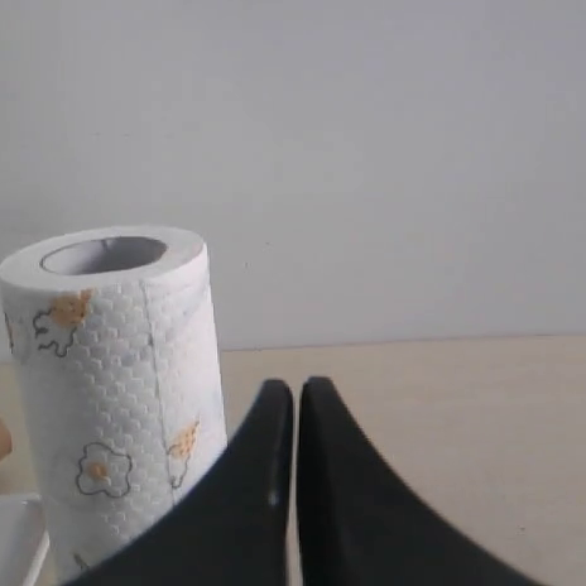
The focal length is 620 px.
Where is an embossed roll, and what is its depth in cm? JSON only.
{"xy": [107, 307], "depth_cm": 21.9}
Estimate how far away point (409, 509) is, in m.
0.074
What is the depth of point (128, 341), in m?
0.225
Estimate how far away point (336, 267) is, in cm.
67.5
